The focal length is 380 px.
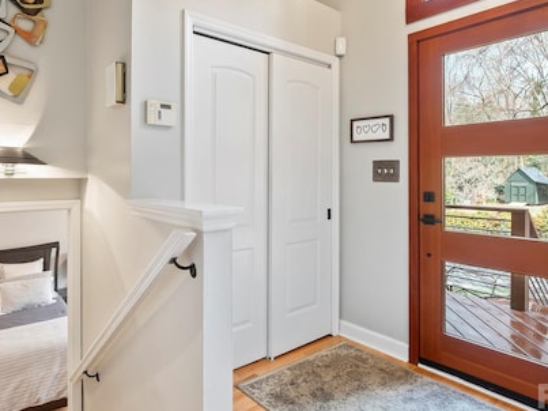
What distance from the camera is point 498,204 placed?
2428mm

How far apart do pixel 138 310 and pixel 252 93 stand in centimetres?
160

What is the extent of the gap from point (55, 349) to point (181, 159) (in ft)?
7.27

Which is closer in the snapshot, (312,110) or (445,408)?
(445,408)

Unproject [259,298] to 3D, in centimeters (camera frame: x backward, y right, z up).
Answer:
(-279, -12, -66)

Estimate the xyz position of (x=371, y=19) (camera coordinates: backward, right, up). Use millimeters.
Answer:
(-2904, 752, 1455)

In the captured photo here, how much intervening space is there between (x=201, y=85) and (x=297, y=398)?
2.00 meters

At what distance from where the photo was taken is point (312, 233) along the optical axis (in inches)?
121

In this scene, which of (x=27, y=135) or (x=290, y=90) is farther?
(x=290, y=90)

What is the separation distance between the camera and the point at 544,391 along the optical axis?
2.34m

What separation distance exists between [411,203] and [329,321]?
3.93 feet

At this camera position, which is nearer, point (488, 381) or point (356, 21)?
point (488, 381)

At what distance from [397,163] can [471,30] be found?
966mm

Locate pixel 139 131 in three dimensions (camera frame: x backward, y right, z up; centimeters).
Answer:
(-197, -74, 40)

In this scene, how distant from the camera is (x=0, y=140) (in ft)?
7.06

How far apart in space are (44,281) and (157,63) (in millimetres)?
3367

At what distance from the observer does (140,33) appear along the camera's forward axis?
6.35ft

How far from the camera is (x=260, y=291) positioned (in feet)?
9.17

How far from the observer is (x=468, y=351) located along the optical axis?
8.55 feet

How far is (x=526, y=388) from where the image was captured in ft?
7.84

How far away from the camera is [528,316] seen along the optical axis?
2.40m
